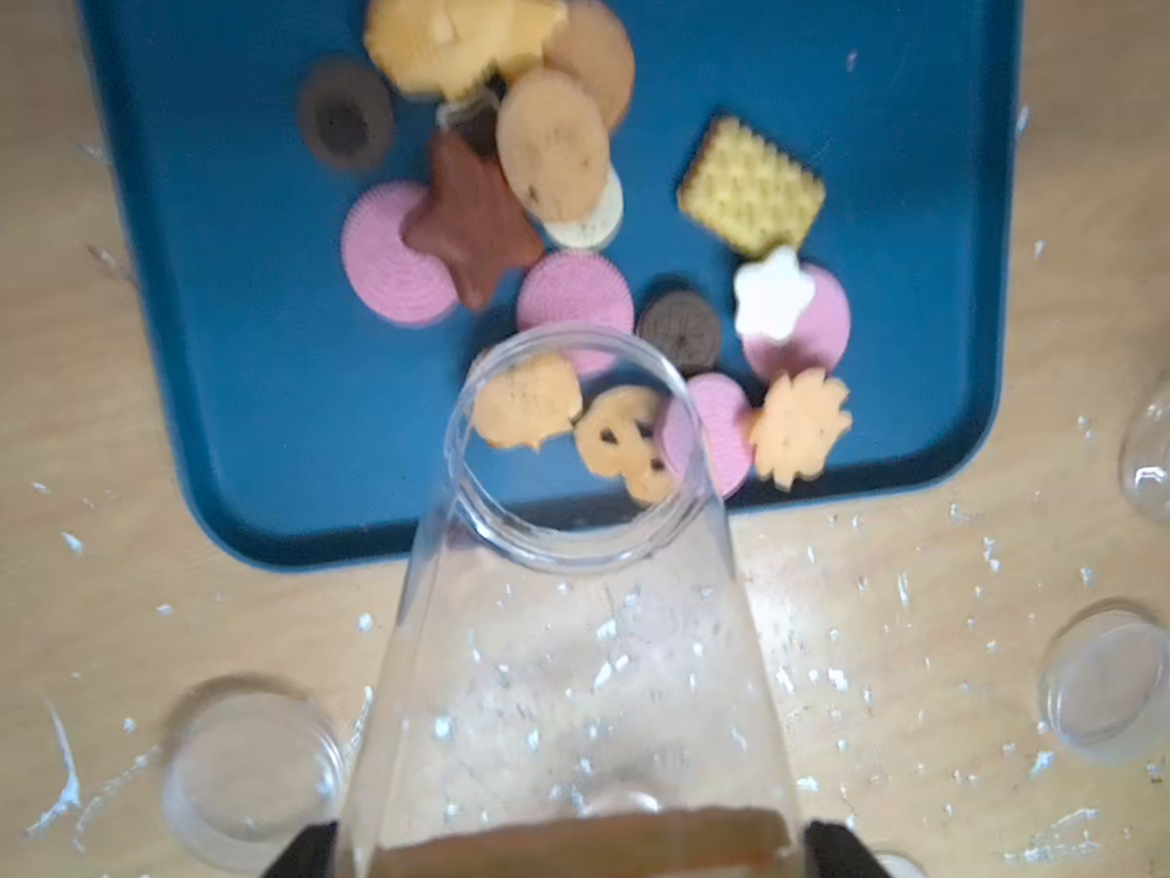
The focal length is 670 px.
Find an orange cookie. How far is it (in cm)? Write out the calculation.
Position in the image: (554, 143)
Edge pixels: (502, 167), (604, 126)
Size in the image = sqrt((604 - 502)^2 + (167 - 126)^2) = 110 px
Real size: about 3.7 cm
Distance = focal length * real size / size in the image = 670 * 3.7 / 110 = 22.5 cm
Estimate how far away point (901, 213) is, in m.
0.255
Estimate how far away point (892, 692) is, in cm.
30.7
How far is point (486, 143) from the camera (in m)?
0.226
